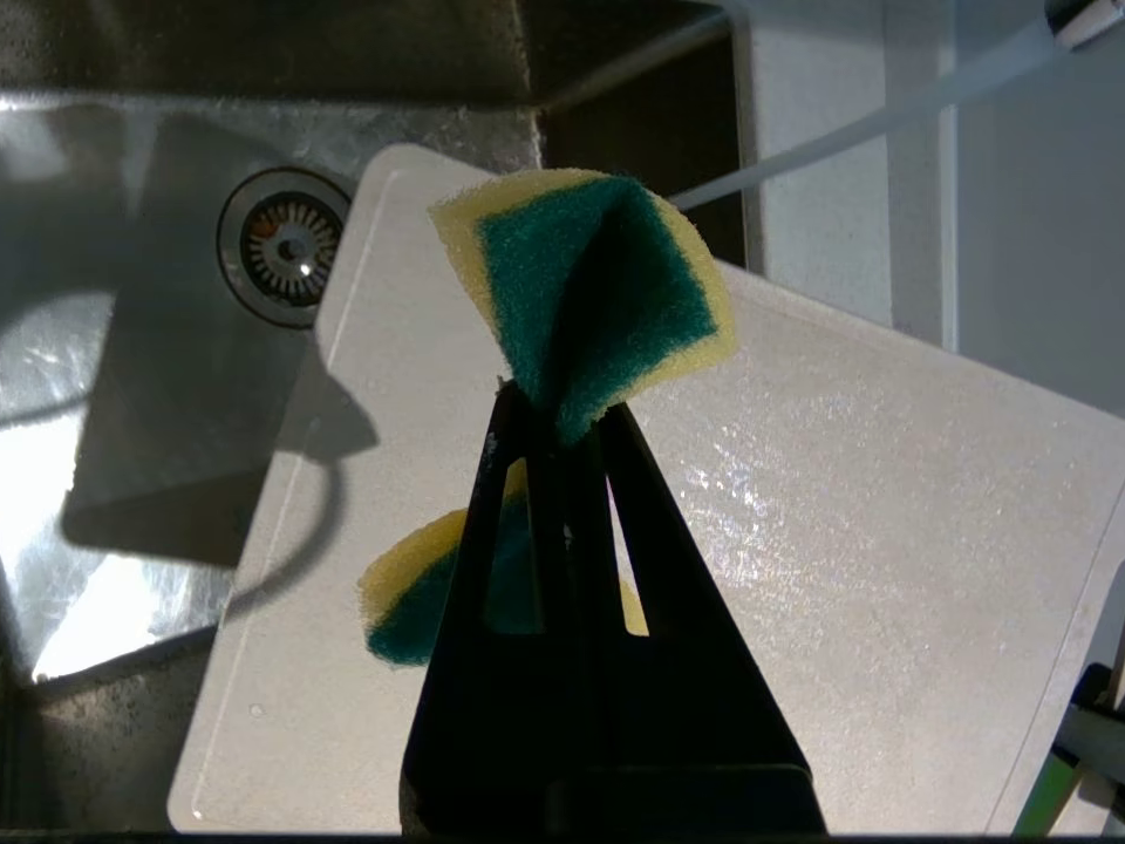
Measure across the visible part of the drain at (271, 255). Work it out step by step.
Physical size ≈ 11.1 cm
Opposite edges: (253, 311), (300, 170)
Size in the image = √((300 − 253)² + (311 − 170)²) = 149 px
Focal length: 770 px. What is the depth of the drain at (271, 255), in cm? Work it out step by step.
Distance from the camera = focal length × physical size / size in the image = 770 × 11.1 / 149 = 57.4 cm
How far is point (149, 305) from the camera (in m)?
0.53
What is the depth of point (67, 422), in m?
0.51
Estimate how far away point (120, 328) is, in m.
0.52
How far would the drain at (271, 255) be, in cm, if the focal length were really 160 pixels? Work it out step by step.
Distance from the camera = focal length × physical size / size in the image = 160 × 11.1 / 149 = 11.9 cm
